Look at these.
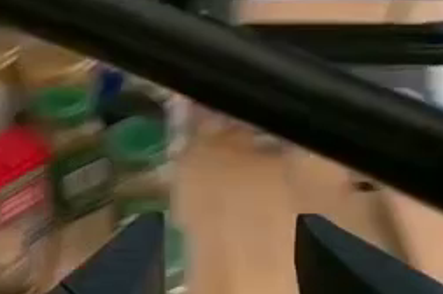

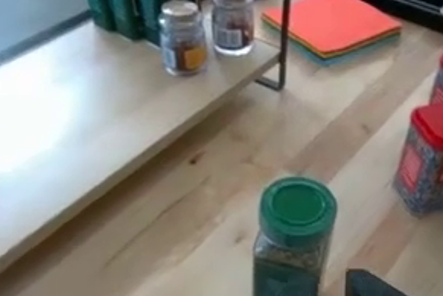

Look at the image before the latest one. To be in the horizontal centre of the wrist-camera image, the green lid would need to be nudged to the right.
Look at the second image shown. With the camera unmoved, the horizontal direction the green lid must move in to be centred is left.
